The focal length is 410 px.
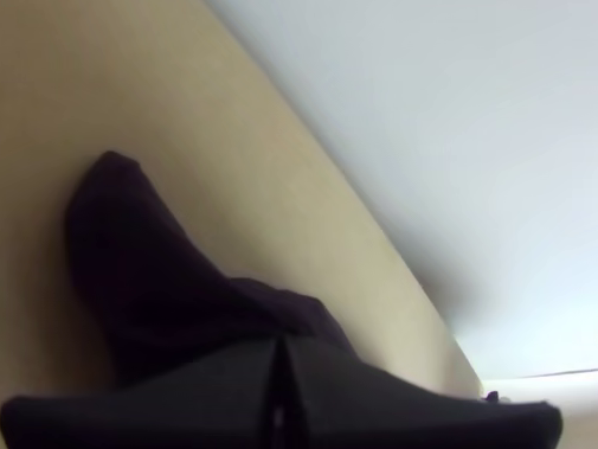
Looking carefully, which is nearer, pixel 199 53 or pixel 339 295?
pixel 199 53

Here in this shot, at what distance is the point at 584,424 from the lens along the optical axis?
1.36 metres

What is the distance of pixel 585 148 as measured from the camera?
0.44 m

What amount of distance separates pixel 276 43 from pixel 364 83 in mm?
115

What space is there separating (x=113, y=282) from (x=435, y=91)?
0.41 m

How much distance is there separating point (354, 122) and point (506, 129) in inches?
7.88

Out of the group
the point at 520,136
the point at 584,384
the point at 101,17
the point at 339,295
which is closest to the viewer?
the point at 101,17

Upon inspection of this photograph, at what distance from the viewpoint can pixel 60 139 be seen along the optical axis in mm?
201

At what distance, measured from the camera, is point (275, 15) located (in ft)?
1.38

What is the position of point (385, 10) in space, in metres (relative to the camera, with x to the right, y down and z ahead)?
(0.094, -0.228, 0.386)

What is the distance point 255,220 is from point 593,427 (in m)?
2.01

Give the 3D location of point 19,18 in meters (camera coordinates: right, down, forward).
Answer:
(-0.167, -0.128, 0.182)

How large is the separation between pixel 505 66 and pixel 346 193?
239 mm

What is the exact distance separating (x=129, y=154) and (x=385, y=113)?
35.1 cm

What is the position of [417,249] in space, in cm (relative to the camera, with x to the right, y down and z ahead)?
(21.3, 4.4, 71.5)

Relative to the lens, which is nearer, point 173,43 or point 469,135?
point 173,43

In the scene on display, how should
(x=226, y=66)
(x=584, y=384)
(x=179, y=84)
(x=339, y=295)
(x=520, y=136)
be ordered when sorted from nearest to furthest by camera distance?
1. (x=179, y=84)
2. (x=226, y=66)
3. (x=339, y=295)
4. (x=520, y=136)
5. (x=584, y=384)

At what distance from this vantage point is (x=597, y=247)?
57.2 centimetres

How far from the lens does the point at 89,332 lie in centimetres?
19.5

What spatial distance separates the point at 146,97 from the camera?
257mm

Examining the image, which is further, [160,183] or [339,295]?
[339,295]

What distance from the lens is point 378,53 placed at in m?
0.43

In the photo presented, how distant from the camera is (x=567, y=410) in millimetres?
1232
